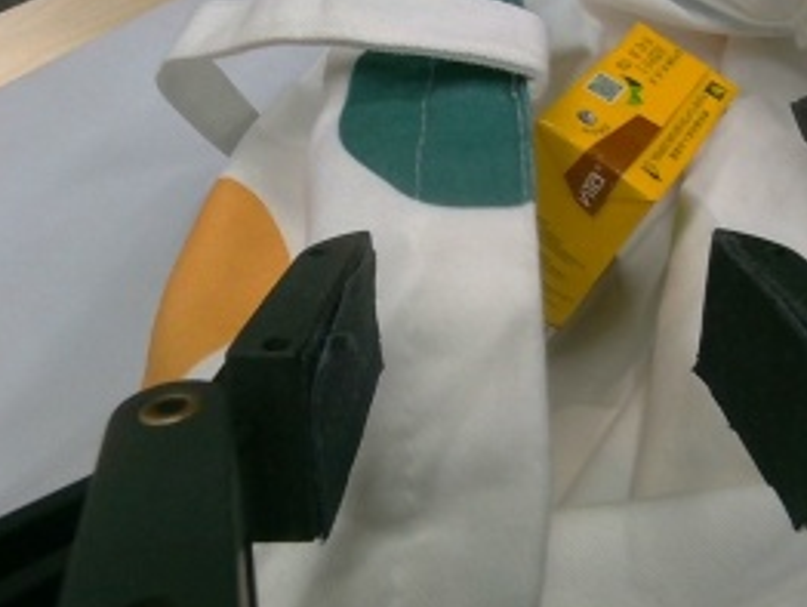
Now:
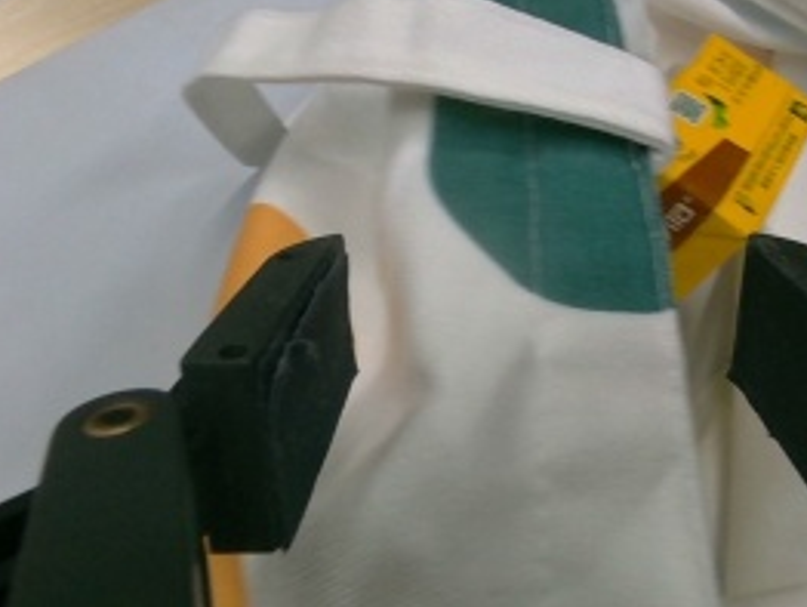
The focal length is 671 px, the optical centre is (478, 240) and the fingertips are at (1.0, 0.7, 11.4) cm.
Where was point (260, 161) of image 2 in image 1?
[232, 146]
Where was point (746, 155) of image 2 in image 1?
[658, 129]
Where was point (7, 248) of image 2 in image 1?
[13, 230]
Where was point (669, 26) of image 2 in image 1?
[616, 19]
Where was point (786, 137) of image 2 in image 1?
[699, 113]
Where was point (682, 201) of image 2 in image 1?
[594, 170]
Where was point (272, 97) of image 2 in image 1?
[235, 80]
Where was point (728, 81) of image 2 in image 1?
[646, 64]
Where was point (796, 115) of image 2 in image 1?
[709, 94]
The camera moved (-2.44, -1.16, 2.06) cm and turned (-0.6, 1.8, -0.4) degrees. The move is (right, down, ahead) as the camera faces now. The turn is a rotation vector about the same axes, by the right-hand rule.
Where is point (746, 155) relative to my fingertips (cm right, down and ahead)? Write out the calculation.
In image 1: (658, 129)
Lens distortion: small
Without the rotation = (658, 129) rotated by (0.6, -1.8, 0.4) degrees = (637, 124)
Shift in x = 637 - 746 = -109 px
Pixels from centre = 637 - 478 = 159 px
Depth = (focal length * move right - pixels from centre * move ahead) / shift = (671 * (-2.44) - 159 * 2.06) / (-109) = (-1637.24 - 327.54) / (-109) = -1964.78 / (-109) = 18.0 cm
Right of the camera = (x - centre x) * depth / focal length = (746 - 478) * 18.0 / 671 = 7.2 cm
Down from the camera = (y - centre y) * depth / focal length = (155 - 240) * 18.0 / 671 = -2.3 cm
From the fingertips = (right, down, depth) - fingertips = (7.2, -2.3, 18.0) - (1.0, 0.7, 11.4) = (6.2, -3.0, 6.6) cm
Between the fingers? no
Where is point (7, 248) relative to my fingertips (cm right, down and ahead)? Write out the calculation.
In image 1: (13, 230)
Lens distortion: small
Without the rotation = (13, 230) rotated by (0.6, -1.8, 0.4) degrees = (-19, 219)
Shift in y = 219 - 248 = -29 px
Pixels from centre = 219 - 240 = -21 px
Depth = (focal length * move down - pixels from centre * move ahead) / shift = (671 * (-1.16) - (-21) * 2.06) / (-29) = (-778.36 - (-43.26)) / (-29) = -735.1 / (-29) = 25.3 cm
Right of the camera = (x - centre x) * depth / focal length = (7 - 478) * 25.3 / 671 = -17.8 cm
Down from the camera = (y - centre y) * depth / focal length = (248 - 240) * 25.3 / 671 = 0.3 cm
From the fingertips = (right, down, depth) - fingertips = (-17.8, 0.3, 25.3) - (1.0, 0.7, 11.4) = (-18.8, -0.4, 13.9) cm
Between the fingers? no
